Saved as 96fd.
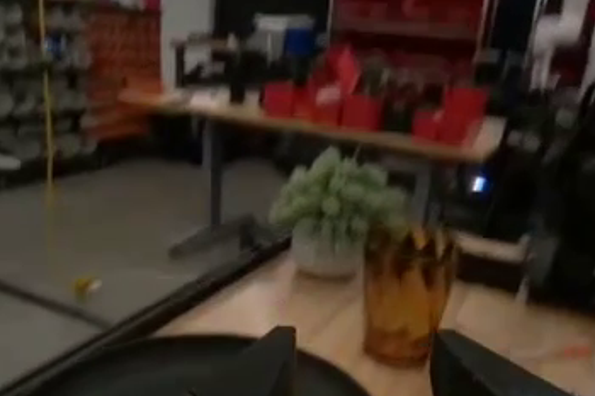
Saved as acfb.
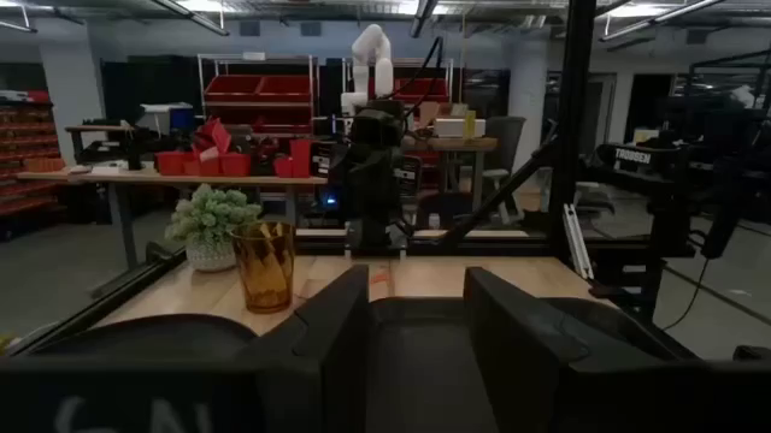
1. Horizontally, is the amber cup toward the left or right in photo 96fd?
Right
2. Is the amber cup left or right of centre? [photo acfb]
Left
